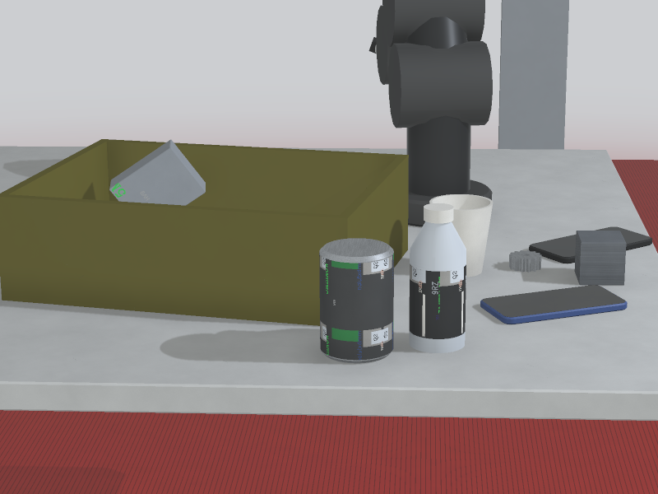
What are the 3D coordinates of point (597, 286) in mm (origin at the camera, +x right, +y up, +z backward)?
(302, -44, -1749)

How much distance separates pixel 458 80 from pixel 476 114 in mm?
54

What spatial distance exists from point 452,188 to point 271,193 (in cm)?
25.3

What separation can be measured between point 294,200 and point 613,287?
0.413 metres

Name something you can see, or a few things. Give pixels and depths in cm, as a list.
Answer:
- cube [600, 258]: 176.9 cm
- can [356, 300]: 152.0 cm

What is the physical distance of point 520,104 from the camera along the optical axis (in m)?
4.007

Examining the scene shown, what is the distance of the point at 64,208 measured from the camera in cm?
169.1

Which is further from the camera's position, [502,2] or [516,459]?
[502,2]

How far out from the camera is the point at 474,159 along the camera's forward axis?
94.02 inches

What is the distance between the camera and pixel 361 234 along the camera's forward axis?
1.675 metres

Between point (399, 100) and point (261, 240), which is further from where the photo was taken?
point (399, 100)

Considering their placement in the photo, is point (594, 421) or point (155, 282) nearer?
point (155, 282)

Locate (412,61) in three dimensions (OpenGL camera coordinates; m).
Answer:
(0.106, 0.236, -1.980)

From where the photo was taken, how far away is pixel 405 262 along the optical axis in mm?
1871

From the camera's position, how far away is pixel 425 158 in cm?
202.3

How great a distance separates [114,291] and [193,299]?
91mm

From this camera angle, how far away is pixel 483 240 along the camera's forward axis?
180.5 cm

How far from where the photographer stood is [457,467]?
3.366 metres
